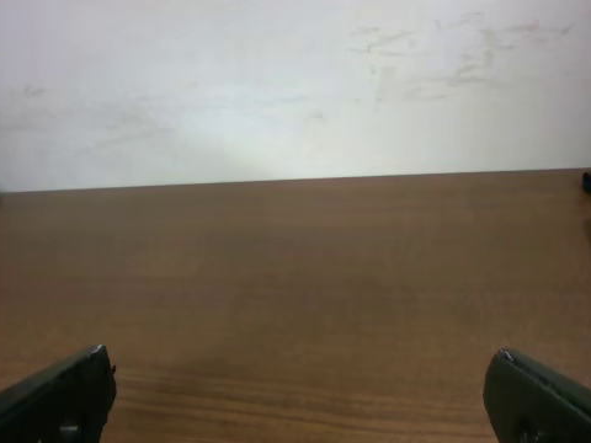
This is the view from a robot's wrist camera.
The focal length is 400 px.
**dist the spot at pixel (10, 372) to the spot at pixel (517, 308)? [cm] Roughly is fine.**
44 cm

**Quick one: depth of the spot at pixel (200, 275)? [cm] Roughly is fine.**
44 cm

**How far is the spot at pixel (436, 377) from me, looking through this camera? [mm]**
292 mm

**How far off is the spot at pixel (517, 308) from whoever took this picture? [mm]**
340 mm

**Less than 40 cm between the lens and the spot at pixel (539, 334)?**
yes

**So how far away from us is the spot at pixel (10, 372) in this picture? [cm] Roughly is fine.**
35 cm

